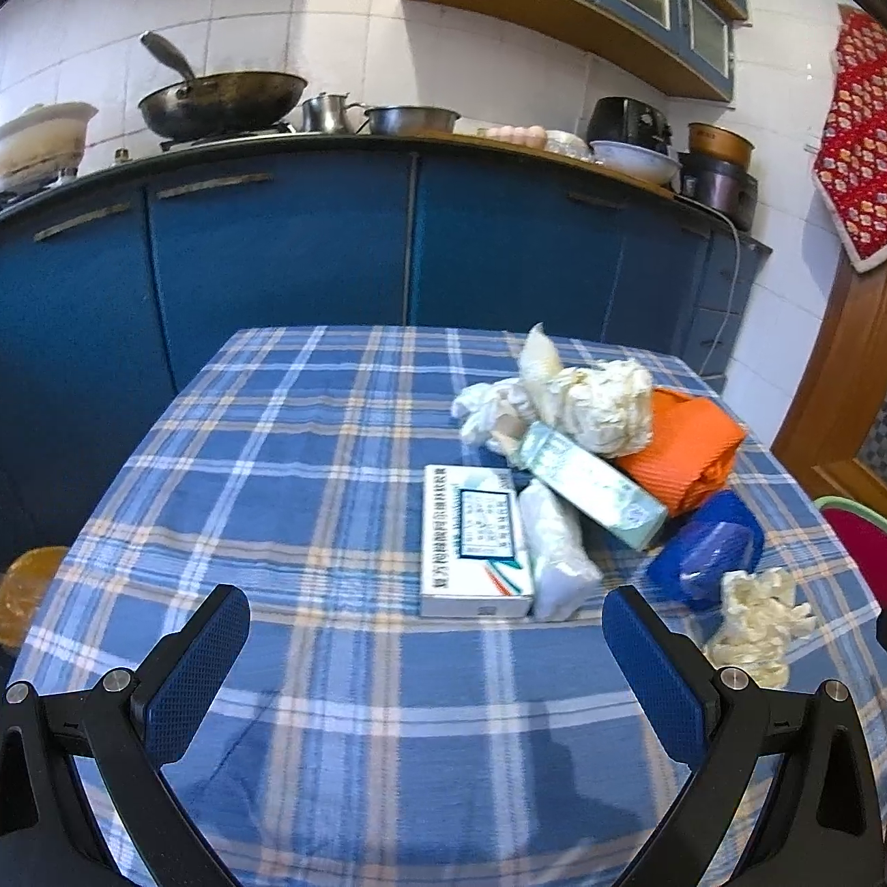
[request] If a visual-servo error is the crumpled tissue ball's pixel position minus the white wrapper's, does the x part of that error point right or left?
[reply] right
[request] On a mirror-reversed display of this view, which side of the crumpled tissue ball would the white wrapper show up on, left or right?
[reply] right
